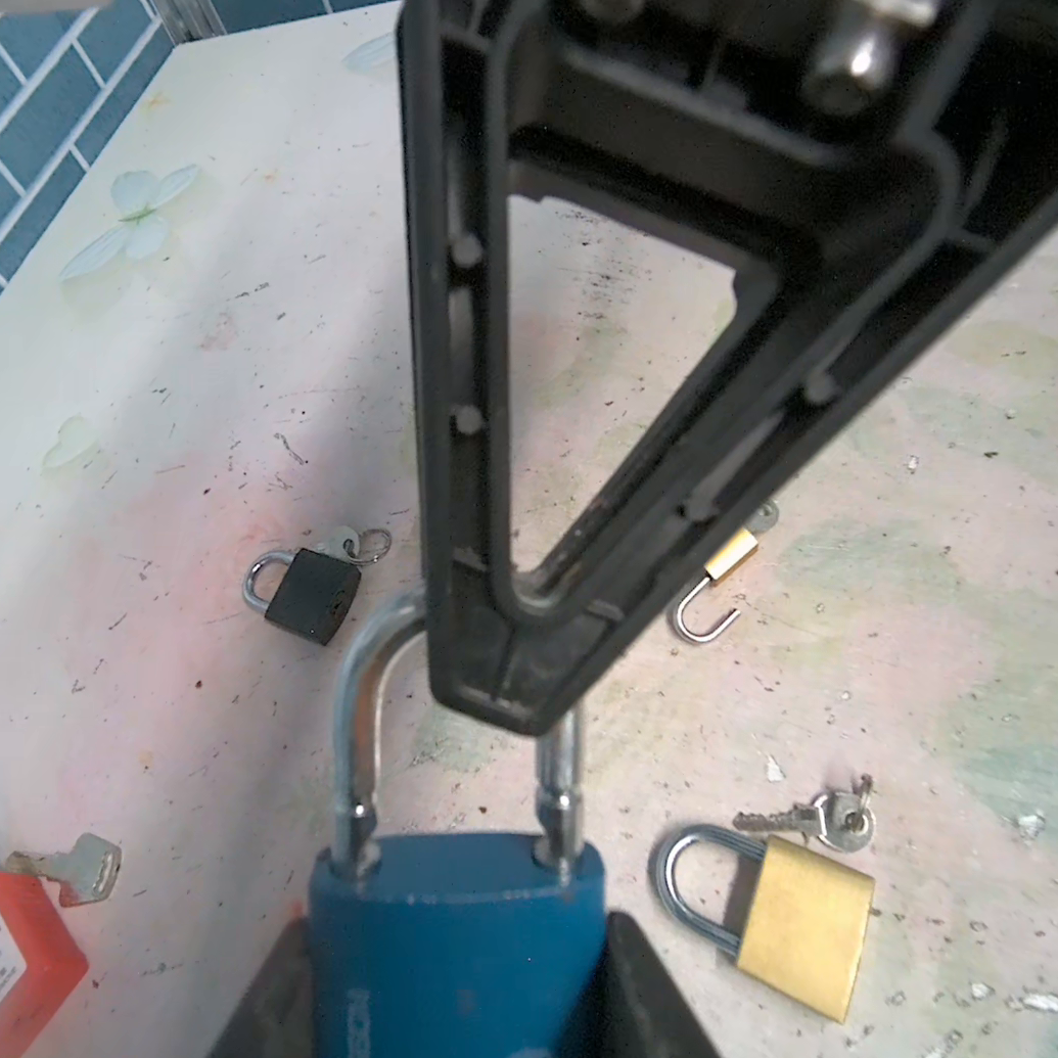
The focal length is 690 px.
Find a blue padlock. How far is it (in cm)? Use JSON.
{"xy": [457, 927], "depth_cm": 8.1}
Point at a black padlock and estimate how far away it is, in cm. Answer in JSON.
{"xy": [308, 607], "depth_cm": 27.4}
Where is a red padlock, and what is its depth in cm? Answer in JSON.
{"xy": [0, 969], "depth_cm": 23.3}
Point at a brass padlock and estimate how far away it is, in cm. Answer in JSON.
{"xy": [798, 948], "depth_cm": 18.1}
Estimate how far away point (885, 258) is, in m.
0.063
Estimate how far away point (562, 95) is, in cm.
6.7
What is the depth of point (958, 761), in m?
0.196
